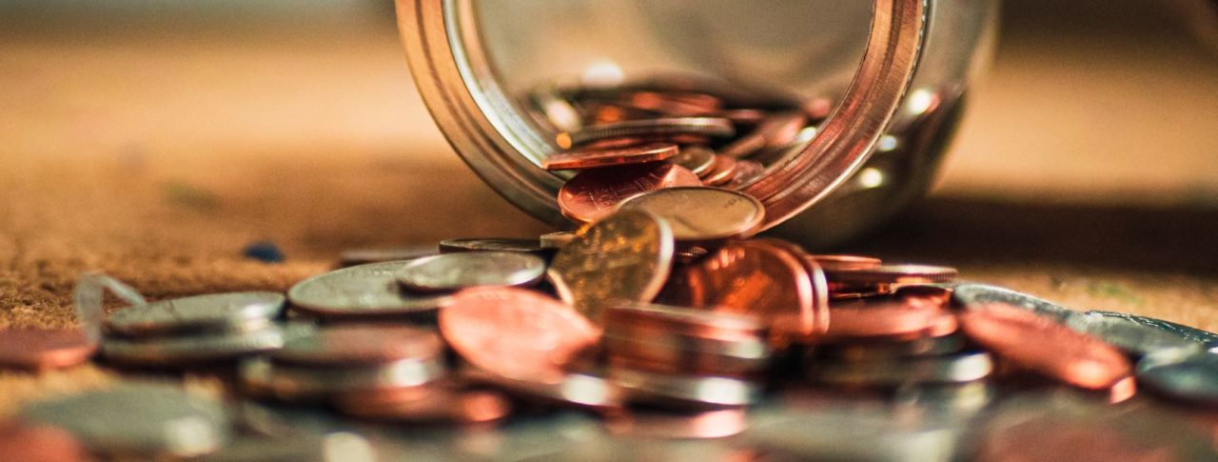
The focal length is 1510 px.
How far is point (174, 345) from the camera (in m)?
0.175
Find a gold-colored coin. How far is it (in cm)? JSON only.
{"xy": [614, 262], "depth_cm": 19.4}
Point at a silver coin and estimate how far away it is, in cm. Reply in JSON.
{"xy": [335, 377], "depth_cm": 16.6}
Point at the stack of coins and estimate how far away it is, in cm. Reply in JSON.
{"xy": [194, 331], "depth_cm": 17.8}
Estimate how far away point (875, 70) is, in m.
0.209
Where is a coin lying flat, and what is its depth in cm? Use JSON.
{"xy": [198, 313], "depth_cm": 18.5}
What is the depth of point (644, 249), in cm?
19.2
